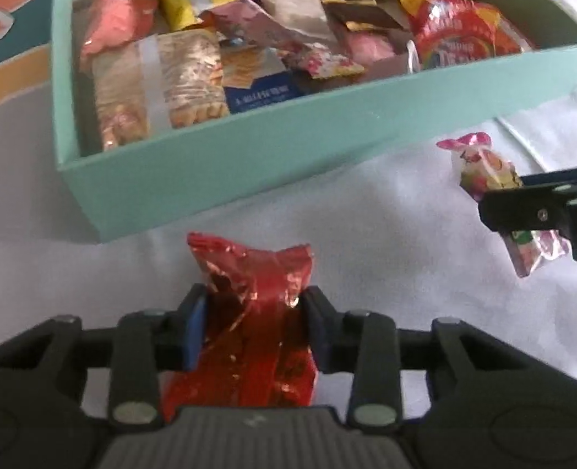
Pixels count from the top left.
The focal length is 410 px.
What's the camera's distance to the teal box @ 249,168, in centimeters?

About 18.2 cm.

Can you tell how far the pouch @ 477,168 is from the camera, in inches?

Looks like 7.2 in.

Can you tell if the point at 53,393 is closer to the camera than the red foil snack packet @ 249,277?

Yes.

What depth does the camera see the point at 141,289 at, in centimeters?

Estimated at 17.4 cm.

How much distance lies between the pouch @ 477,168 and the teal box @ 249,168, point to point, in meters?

Somewhere around 0.110 m.

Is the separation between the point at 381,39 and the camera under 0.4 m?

Yes.

